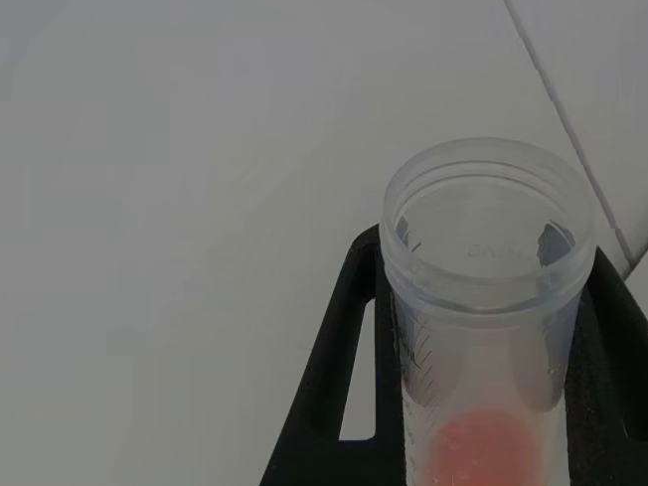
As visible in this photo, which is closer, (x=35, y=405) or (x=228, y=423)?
(x=35, y=405)

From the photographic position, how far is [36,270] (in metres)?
0.249

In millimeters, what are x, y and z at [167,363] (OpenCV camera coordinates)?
(-64, 50, 277)

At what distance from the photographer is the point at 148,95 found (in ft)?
0.863

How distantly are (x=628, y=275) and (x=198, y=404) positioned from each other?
28.8 centimetres

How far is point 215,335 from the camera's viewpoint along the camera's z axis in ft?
0.938

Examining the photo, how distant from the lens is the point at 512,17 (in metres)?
0.339

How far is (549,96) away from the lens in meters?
0.361

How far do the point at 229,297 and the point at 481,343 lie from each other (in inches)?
7.86

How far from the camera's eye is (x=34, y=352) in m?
0.252

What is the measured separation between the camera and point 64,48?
25.1 cm

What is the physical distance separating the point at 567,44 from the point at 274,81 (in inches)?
7.26

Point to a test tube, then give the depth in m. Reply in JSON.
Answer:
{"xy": [483, 349], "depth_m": 0.098}

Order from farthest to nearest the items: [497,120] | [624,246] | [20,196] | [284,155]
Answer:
[624,246]
[497,120]
[284,155]
[20,196]

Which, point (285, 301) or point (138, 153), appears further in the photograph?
point (285, 301)

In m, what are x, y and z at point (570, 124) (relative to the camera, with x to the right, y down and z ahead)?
(0.150, -0.072, 0.373)

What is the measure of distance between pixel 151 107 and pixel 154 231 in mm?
48

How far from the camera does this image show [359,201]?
0.310 metres
